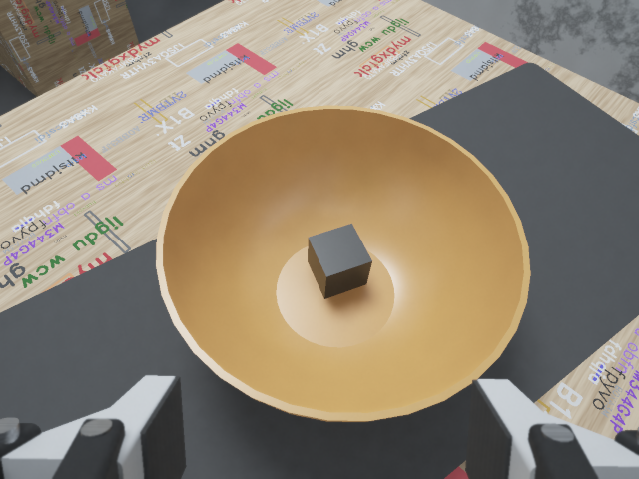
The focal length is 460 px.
From the camera's point of view, which is nearer: the block at (338, 260) or the spot at pixel (386, 110)?
The block at (338, 260).
Give me the depth of the bowl at (373, 330). Round it. Spell it out.
Twenty-seven centimetres.
The spot at pixel (231, 192) vs the spot at pixel (370, 20): is the first one nearer the camera?
Yep.
How distant is the block at (338, 260) from the spot at pixel (229, 46)? Round it. Spell it out.
Twenty-six centimetres.
Which of these two is further from the camera: the spot at pixel (148, 240), the spot at pixel (147, 100)?
The spot at pixel (147, 100).
